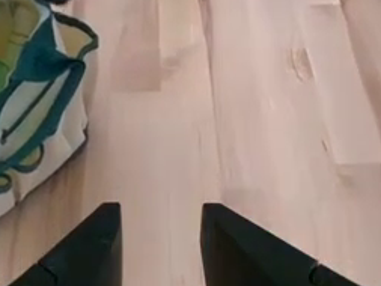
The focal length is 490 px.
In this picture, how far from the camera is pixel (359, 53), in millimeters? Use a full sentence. From where the picture was taken, pixel (359, 53) is about 480 millimeters away.
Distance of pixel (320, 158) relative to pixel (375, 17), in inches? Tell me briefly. Straight-line distance, pixel (375, 17) to pixel (320, 158): 7.2 inches.
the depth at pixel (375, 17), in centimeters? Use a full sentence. Measured from the camera, pixel (375, 17) is 50.9 centimeters away.
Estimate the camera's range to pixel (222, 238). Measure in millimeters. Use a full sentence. From the lens, pixel (222, 238) is about 90 millimeters away.
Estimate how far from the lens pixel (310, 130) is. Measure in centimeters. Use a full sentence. Relative to the camera, pixel (310, 130) sits at a depth of 42.9 centimeters.
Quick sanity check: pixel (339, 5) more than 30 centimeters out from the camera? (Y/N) Y.
